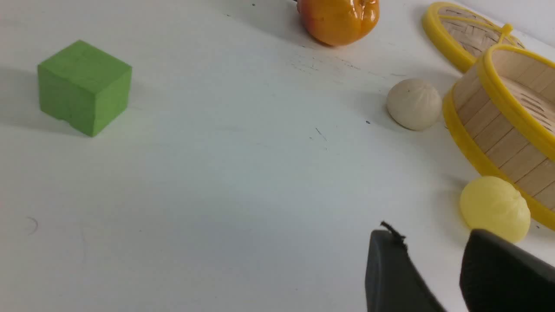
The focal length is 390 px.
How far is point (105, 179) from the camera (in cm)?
21.7
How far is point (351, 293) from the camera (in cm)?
22.7
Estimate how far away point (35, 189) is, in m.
0.198
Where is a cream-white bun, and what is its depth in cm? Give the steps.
Position in the image: (413, 104)
Edge pixels: (395, 85), (434, 123)
Apparent span = √((434 − 395)² + (123 − 85)²) = 54 px
Real span ≈ 5.2 cm
Distance from the camera = focal length × real span / apparent span = 390 × 5.2 / 54 = 37.6 cm
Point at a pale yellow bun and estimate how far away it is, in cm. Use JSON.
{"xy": [494, 208], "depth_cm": 29.1}
